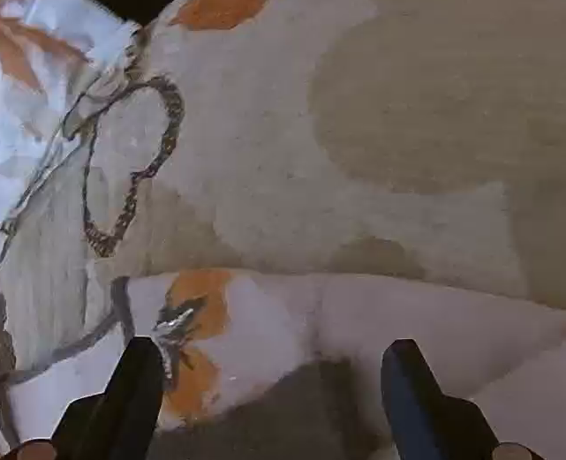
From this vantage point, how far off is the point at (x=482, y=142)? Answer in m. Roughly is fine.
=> 0.17 metres
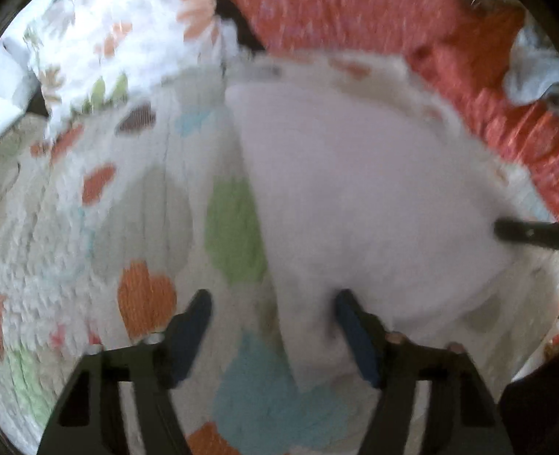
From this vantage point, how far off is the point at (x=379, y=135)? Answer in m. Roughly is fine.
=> 0.21 metres
